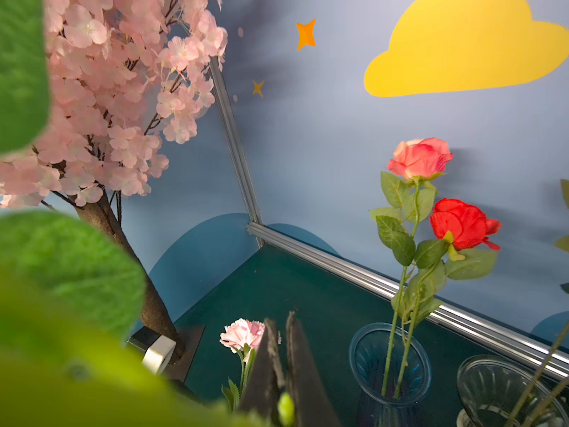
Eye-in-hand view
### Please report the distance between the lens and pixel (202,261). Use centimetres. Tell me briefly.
Close to 85.7 cm.

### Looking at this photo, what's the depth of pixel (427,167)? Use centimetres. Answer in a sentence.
Pixel (427,167) sits about 34.0 cm away.

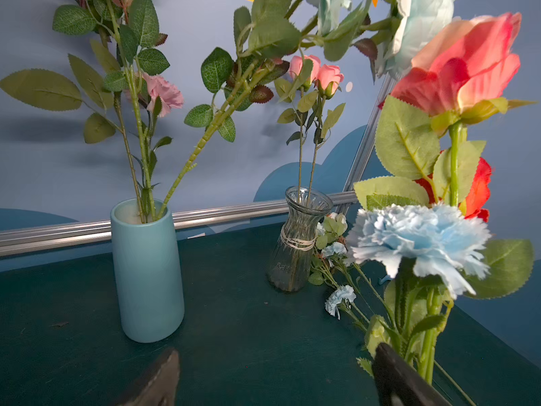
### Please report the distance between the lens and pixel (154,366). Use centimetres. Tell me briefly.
Close to 7.6 cm.

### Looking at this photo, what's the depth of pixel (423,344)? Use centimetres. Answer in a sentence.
Pixel (423,344) sits about 15.0 cm away.

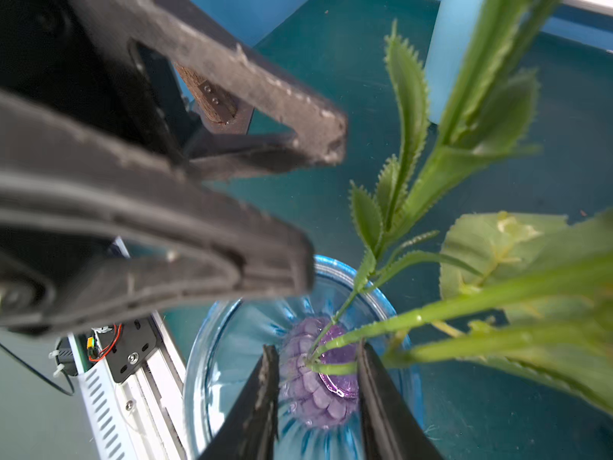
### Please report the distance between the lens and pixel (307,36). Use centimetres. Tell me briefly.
Close to 55.9 cm.

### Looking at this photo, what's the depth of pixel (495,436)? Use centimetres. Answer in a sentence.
Pixel (495,436) sits about 25.5 cm away.

